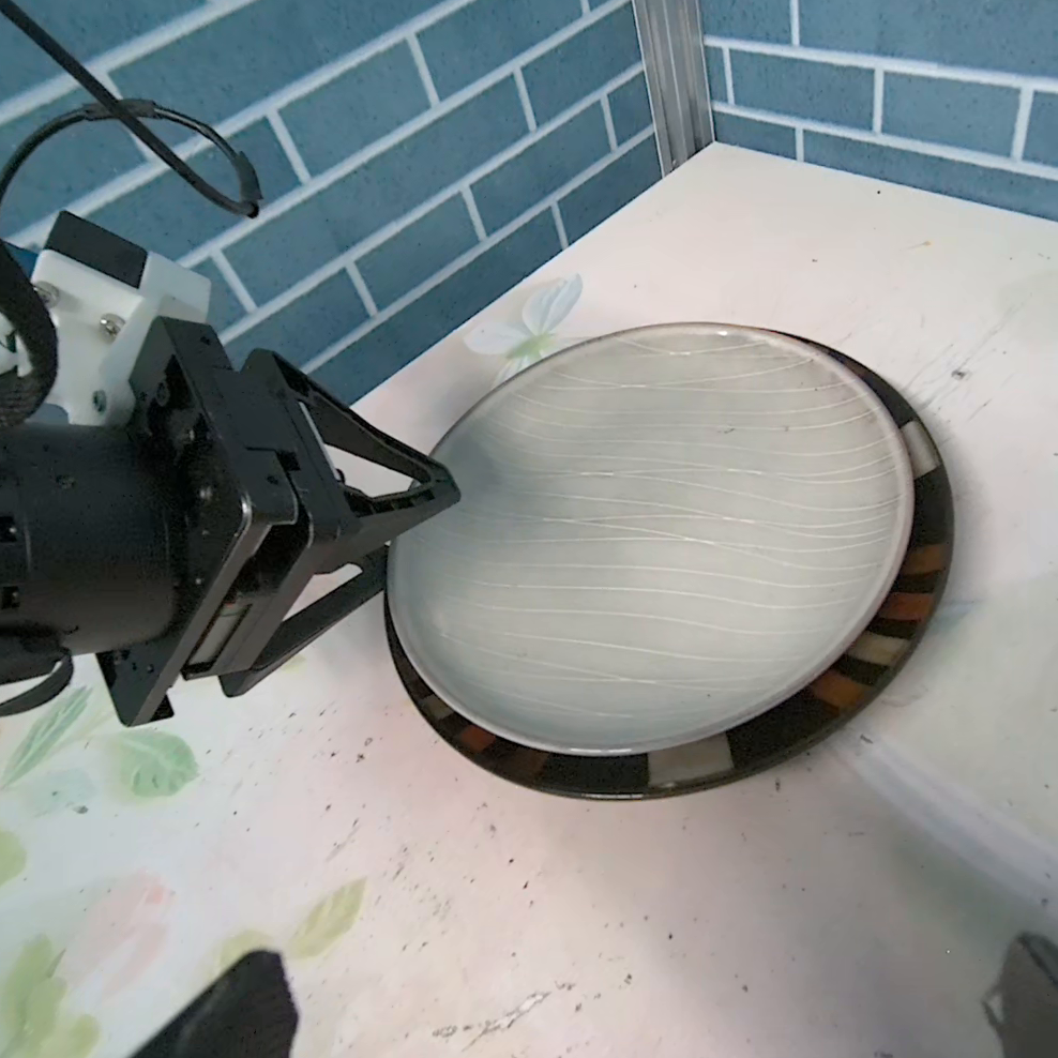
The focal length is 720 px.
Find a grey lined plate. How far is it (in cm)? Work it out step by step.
Pixel: (662, 560)
Edge pixels: (407, 652), (893, 423)
Size in pixels = sqrt((893 - 407)^2 + (652 - 423)^2) = 537 px
Real size ≈ 20.1 cm
Depth = focal length * real size / size in pixels = 720 * 20.1 / 537 = 26.9 cm
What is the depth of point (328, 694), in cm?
30.8
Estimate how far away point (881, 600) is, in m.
0.249
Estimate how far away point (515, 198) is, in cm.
50.7
